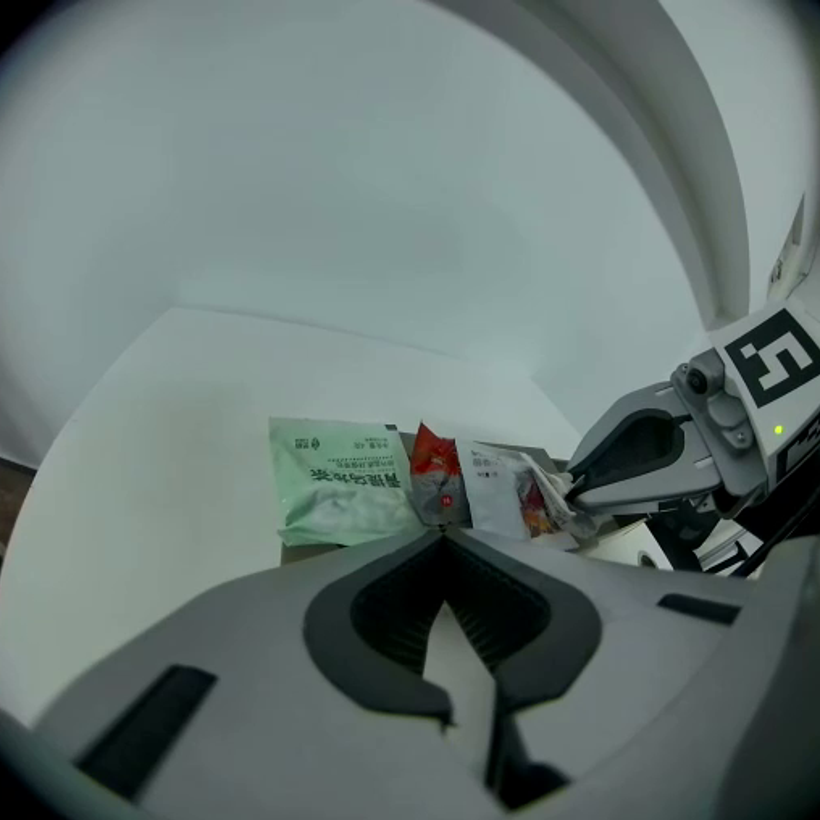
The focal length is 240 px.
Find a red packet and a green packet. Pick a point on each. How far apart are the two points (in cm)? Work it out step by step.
Red packet: pixel (436, 468), depth ≈ 16.5 cm
Green packet: pixel (336, 480), depth ≈ 12.7 cm
Gap in the image plane ≈ 5.5 cm
Depth gap = 16.5 − 12.7 = 3.8 cm
Straight-line distance = √(gap in the image plane² + depth gap²) = √(5.5² + 3.8²) = 6.7 cm
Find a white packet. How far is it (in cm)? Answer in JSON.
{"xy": [493, 483], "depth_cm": 17.0}
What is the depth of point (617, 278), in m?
0.49
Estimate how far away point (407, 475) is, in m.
0.16
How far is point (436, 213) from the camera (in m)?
0.32
